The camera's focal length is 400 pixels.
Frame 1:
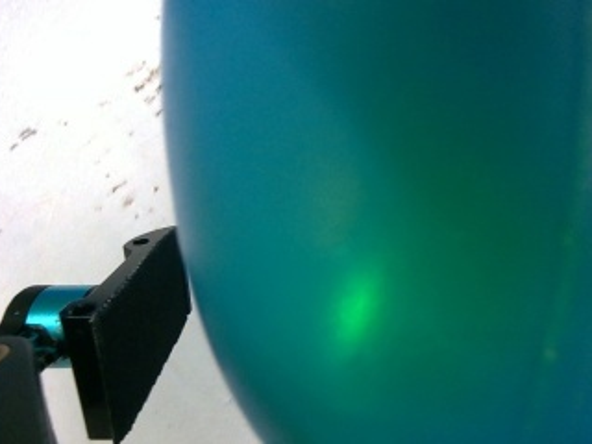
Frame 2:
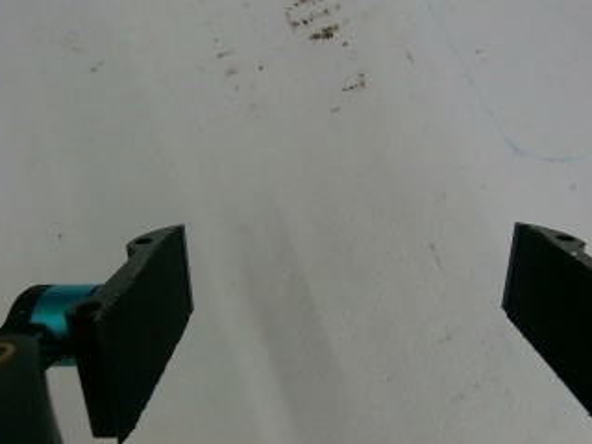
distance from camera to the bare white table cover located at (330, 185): 20.1 cm
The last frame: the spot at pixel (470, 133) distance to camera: 21.0 cm
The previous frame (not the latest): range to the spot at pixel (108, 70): 23.4 cm
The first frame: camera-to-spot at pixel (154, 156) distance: 21.3 cm
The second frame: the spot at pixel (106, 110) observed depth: 20.2 cm
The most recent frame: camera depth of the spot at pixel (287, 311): 19.0 cm
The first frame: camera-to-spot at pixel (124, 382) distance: 6.9 cm
